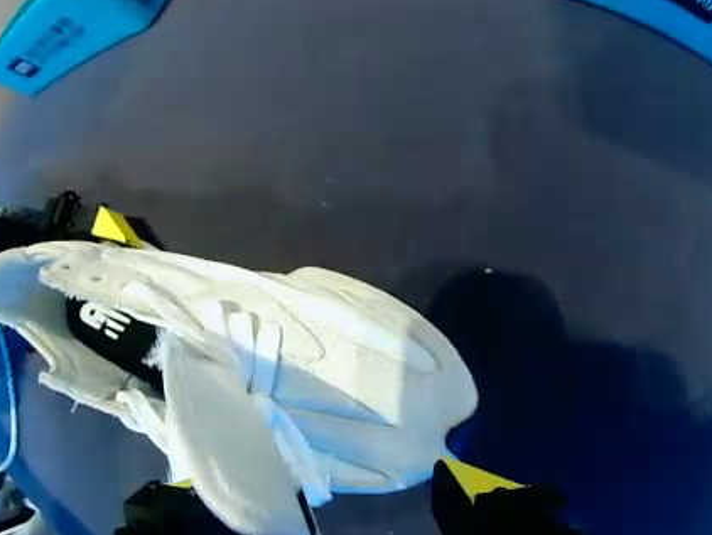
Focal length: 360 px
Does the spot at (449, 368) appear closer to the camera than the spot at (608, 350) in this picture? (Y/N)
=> Y.
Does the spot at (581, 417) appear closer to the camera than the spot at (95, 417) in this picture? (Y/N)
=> Y.
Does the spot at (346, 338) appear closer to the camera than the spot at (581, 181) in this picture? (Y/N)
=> Y.
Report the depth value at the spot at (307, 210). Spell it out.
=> Twenty-one centimetres.
